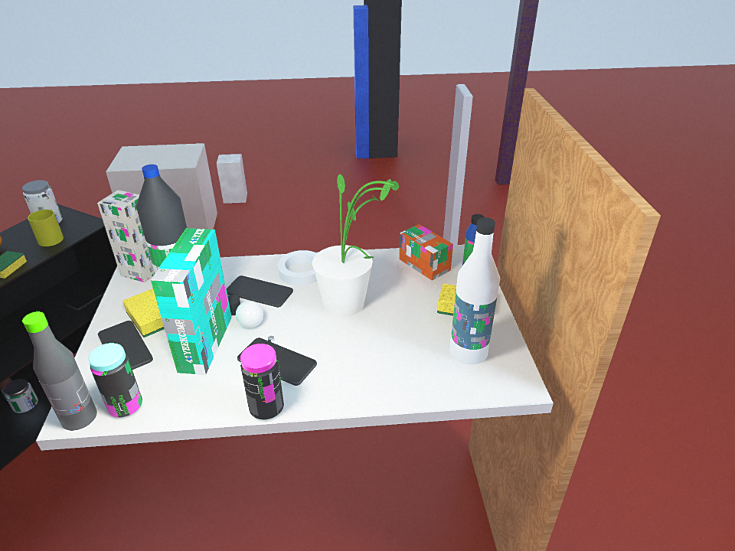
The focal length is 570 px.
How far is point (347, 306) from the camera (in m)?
1.21
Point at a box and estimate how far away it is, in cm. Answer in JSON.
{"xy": [426, 252], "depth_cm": 131.0}
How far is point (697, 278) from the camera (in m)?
2.77
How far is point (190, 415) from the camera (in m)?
1.01
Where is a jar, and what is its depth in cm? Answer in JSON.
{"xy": [115, 379], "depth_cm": 95.5}
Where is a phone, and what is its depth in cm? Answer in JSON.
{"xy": [259, 291], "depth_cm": 129.3}
